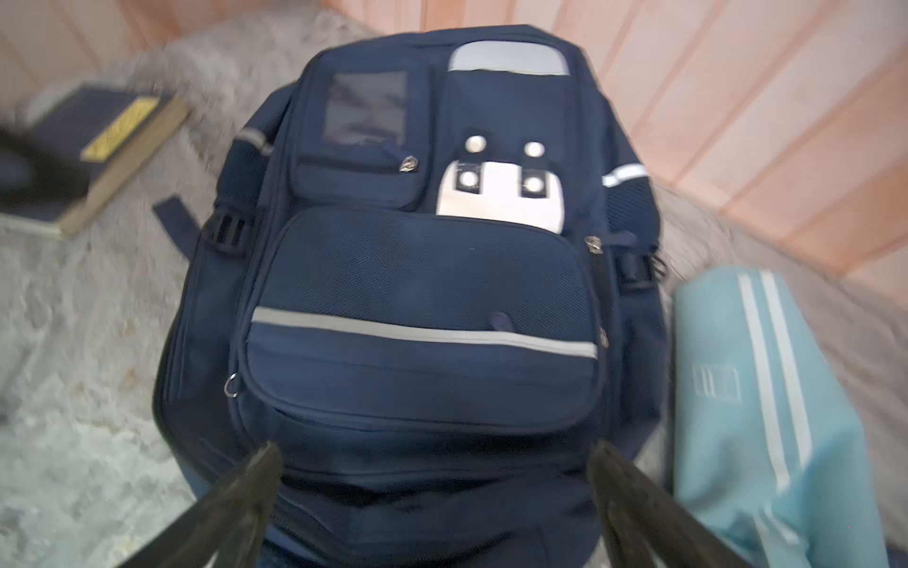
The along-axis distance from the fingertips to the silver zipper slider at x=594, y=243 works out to 7 inches.
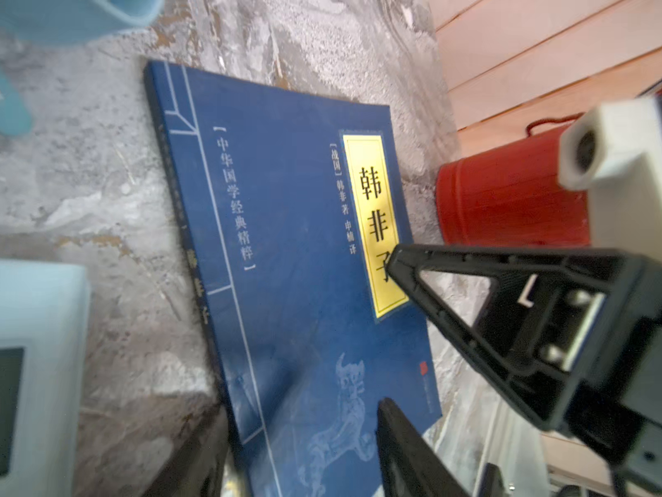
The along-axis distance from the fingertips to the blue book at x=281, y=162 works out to 2 inches.
